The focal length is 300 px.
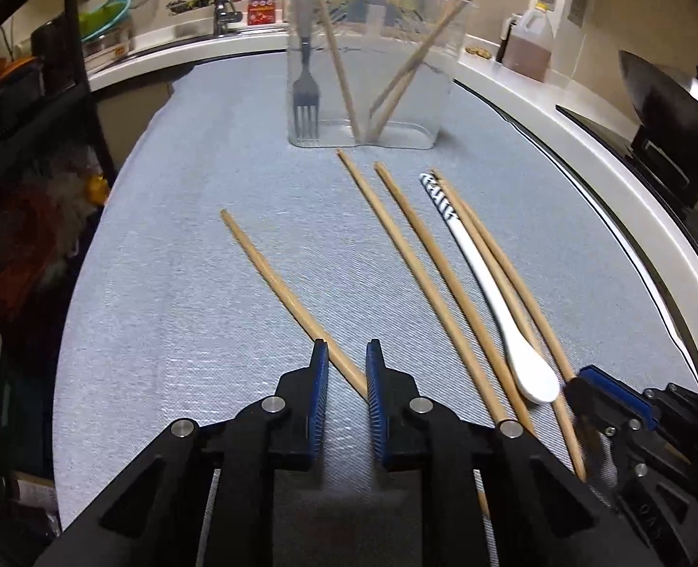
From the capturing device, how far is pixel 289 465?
0.07 m

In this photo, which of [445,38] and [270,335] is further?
[445,38]

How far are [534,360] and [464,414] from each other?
4.6cm

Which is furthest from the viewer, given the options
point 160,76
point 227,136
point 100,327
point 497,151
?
point 160,76

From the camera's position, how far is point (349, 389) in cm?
12.2

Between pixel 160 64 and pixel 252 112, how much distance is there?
455 millimetres

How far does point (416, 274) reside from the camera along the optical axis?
0.528ft

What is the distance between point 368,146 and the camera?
24.7cm

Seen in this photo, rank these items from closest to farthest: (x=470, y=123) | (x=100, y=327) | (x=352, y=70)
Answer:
(x=100, y=327), (x=352, y=70), (x=470, y=123)

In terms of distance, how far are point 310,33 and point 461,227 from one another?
0.18m

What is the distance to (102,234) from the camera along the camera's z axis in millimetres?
158

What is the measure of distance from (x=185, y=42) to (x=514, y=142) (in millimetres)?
1103

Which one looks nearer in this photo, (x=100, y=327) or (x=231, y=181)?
(x=100, y=327)

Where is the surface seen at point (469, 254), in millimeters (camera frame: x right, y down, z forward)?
(74, -17, 171)

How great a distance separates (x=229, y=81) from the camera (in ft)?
1.18

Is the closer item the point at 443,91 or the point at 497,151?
the point at 443,91

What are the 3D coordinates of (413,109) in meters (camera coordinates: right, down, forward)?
(0.058, -0.157, 0.232)

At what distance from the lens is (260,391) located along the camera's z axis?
0.384 feet

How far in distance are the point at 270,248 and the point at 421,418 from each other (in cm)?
12.5

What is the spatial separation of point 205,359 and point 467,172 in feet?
0.82

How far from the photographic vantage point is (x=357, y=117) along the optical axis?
230 millimetres

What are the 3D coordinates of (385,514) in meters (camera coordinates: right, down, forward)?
(0.014, 0.092, 0.091)

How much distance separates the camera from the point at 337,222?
0.18m
